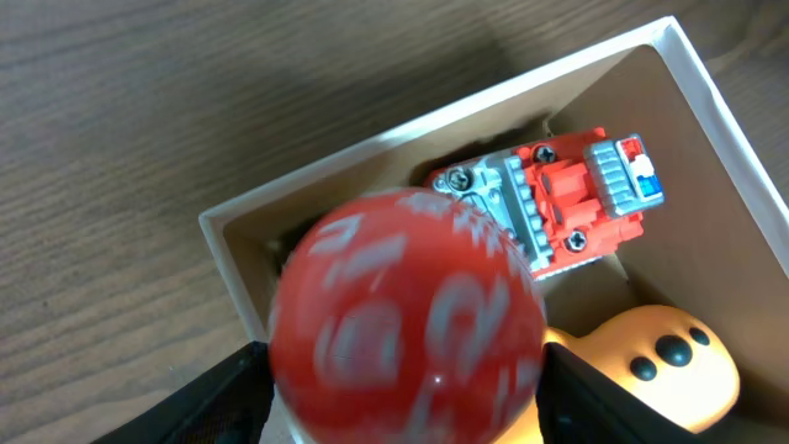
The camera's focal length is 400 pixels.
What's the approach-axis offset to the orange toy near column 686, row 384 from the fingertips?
49 mm
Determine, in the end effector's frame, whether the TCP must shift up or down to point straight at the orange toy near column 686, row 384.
down
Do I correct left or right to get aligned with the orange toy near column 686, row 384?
right
